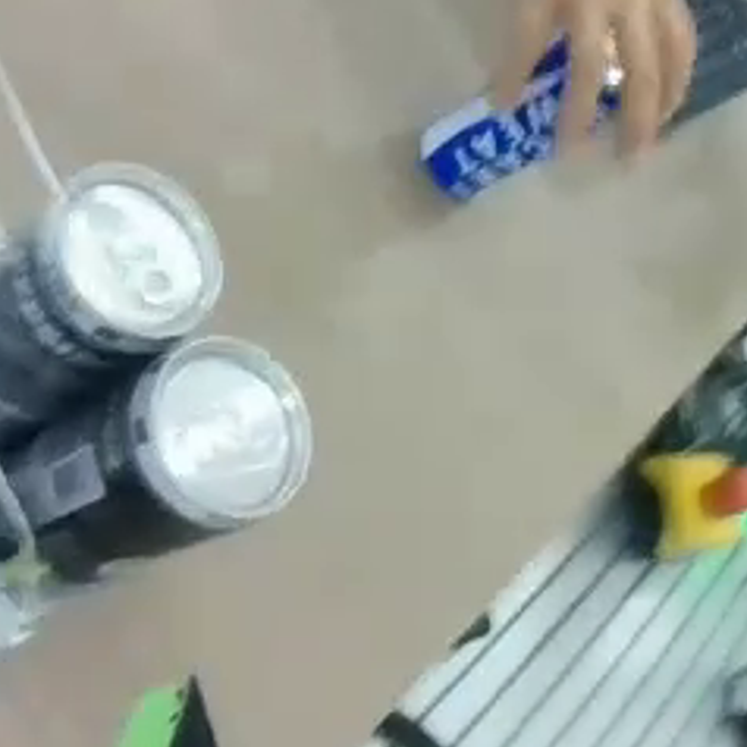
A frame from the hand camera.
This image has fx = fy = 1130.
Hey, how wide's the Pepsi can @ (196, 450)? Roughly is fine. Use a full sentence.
Edge to edge, the Pepsi can @ (196, 450) spans 0.05 m.

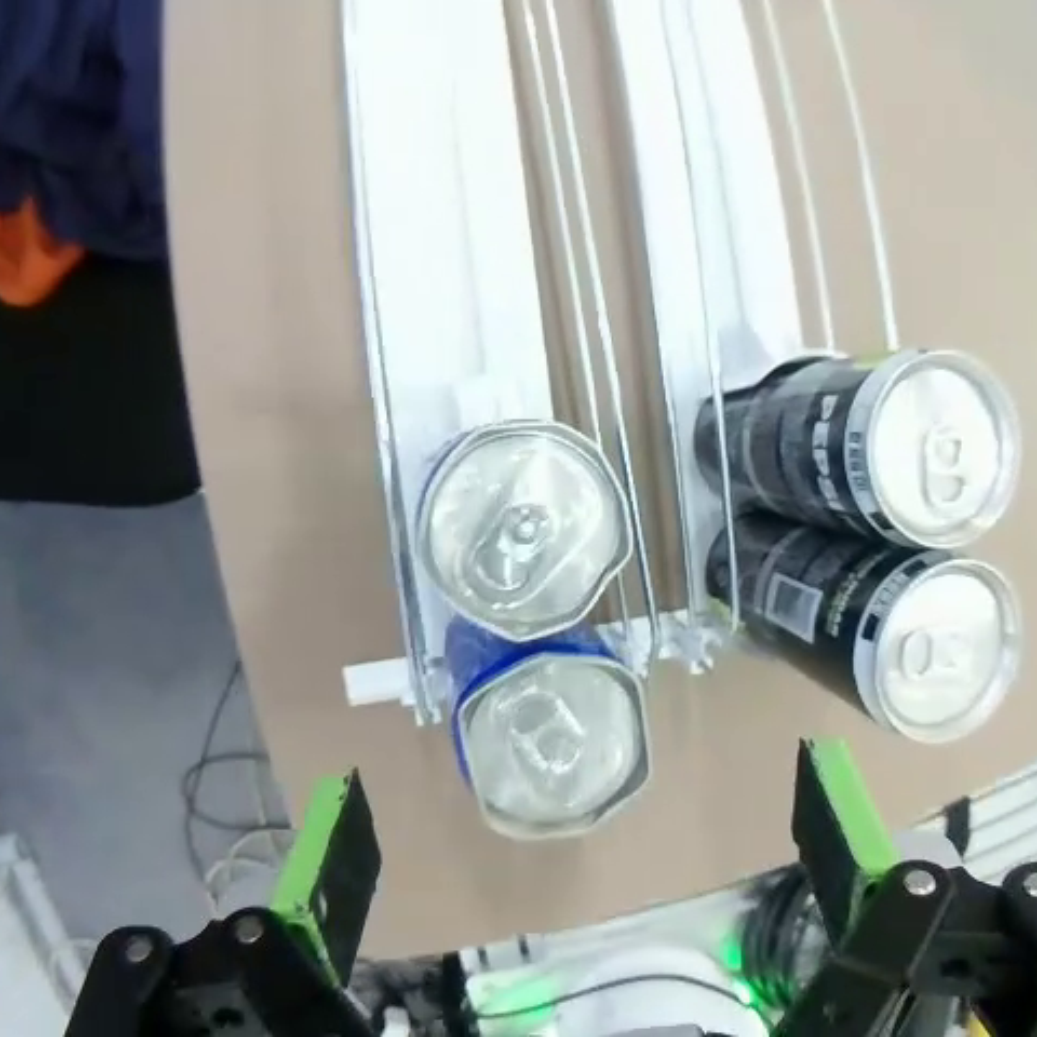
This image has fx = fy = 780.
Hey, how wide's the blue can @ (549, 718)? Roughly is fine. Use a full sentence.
Edge to edge, the blue can @ (549, 718) spans 0.05 m.

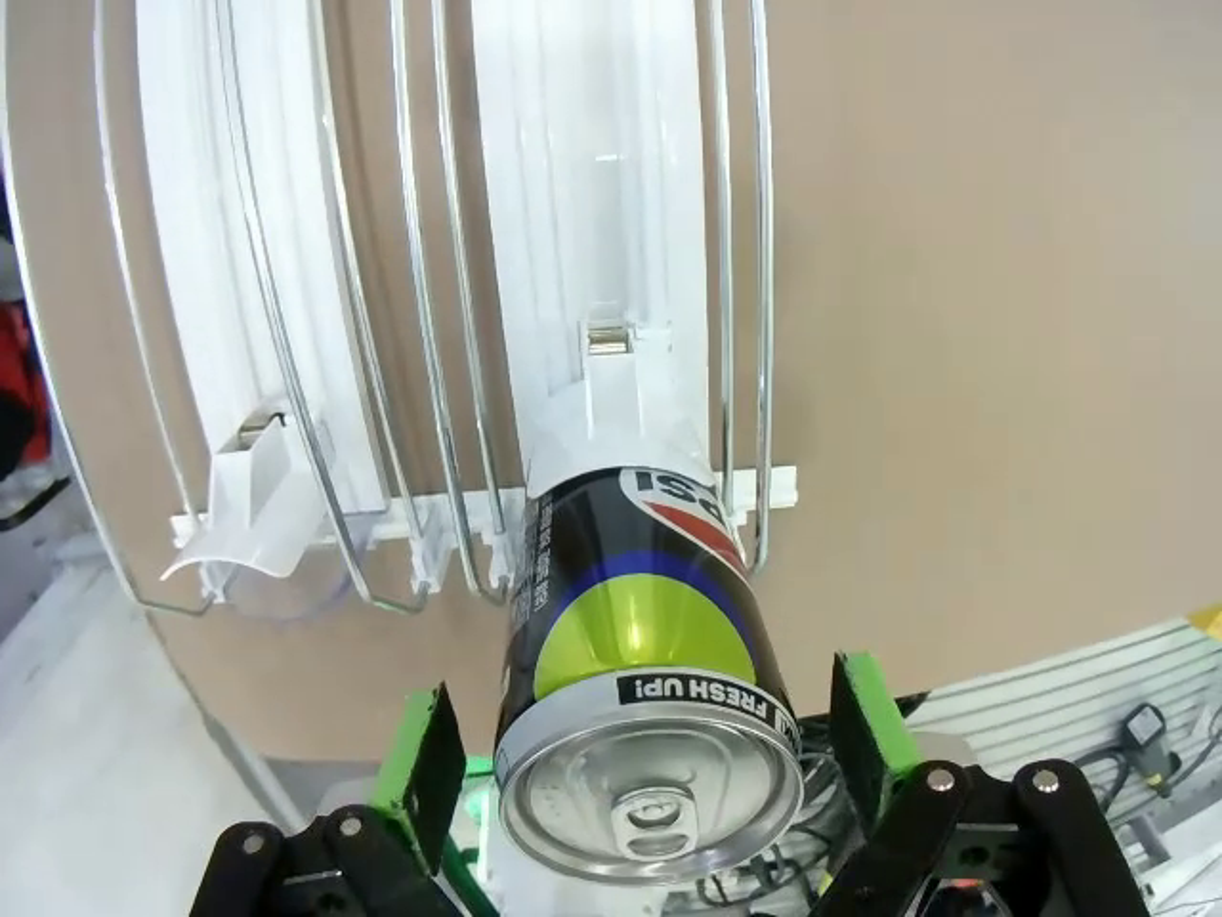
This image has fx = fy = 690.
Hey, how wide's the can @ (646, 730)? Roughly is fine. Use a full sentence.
Edge to edge, the can @ (646, 730) spans 0.05 m.

